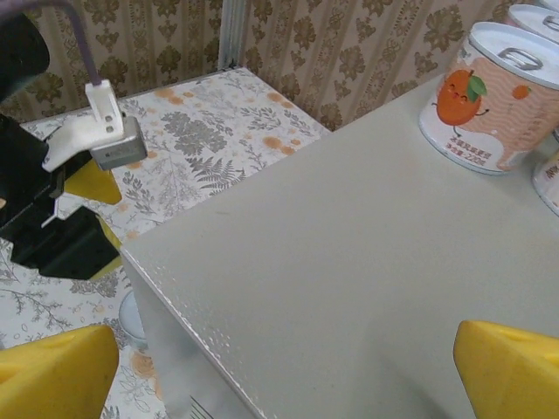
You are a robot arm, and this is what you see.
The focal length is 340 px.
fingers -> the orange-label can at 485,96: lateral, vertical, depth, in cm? right: 11.3, up: 4.9, forward: 12.7
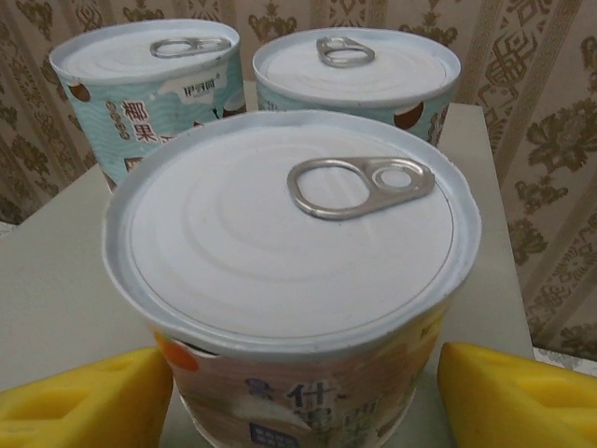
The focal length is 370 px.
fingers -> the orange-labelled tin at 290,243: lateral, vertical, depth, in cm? left: 0.3, up: 4.1, back: 1.1
